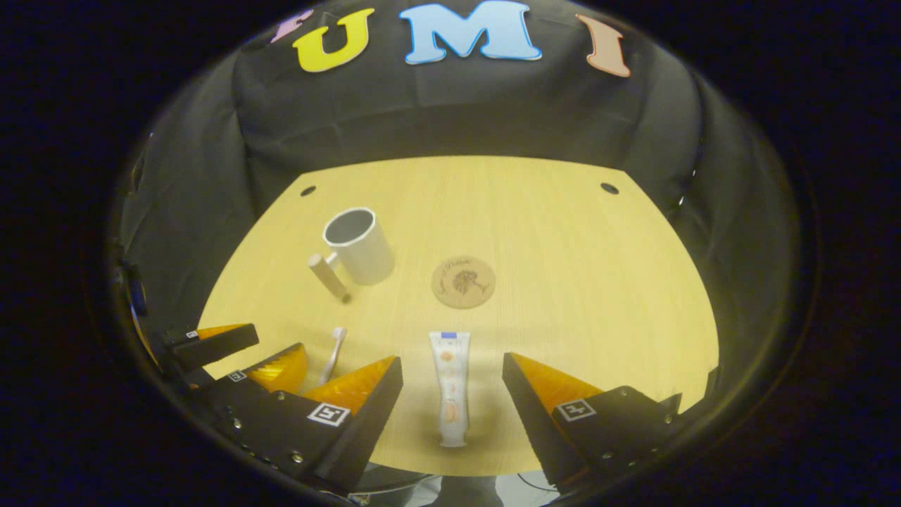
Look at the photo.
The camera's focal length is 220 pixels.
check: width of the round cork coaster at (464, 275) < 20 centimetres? yep
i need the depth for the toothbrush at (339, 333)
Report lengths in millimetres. I'd say 273 millimetres.
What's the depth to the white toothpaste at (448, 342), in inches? It's 10.1 inches away.
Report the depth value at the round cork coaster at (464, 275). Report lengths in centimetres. Roughly 33.2 centimetres from the viewpoint.
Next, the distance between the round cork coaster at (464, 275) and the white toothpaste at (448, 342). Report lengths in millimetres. About 117 millimetres apart.
